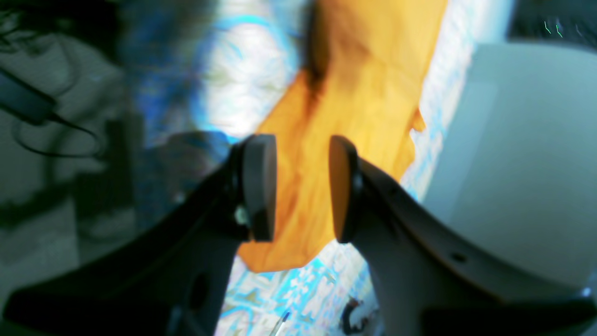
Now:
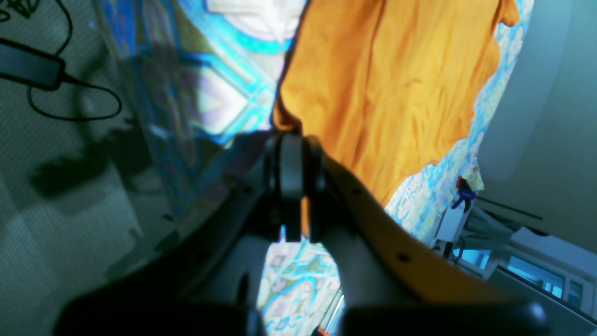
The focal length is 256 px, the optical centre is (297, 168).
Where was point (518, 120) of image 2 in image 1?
[444, 207]
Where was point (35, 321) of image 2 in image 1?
out of view
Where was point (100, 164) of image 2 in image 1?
[57, 197]
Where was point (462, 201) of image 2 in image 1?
hidden
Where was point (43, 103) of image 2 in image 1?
[26, 136]
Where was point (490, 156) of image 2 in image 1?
hidden
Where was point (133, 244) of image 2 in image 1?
hidden
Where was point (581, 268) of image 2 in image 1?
out of view
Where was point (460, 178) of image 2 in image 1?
hidden
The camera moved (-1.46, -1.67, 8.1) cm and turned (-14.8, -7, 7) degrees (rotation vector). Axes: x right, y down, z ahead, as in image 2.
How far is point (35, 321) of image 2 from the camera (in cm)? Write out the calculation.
Same point in image 1: out of view, so can't triangulate
Depth by eye: about 78.7 cm
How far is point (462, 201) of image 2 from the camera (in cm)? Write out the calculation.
Same point in image 1: hidden, so can't triangulate
Depth by eye: about 73.0 cm
